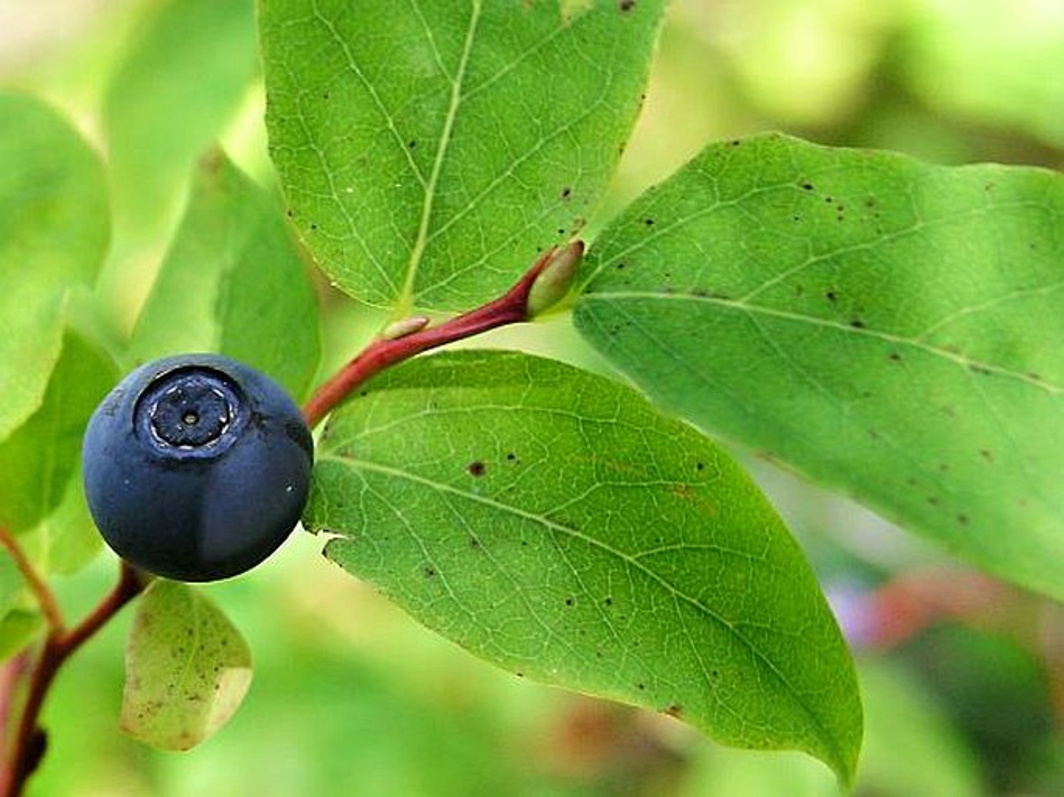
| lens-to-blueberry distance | 87 mm. |
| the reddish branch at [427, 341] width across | 1 mm. |
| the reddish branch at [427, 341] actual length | 13 mm. |
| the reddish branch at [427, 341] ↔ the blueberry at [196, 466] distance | 12 mm. |
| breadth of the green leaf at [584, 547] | 11 mm. |
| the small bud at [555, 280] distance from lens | 93 mm. |
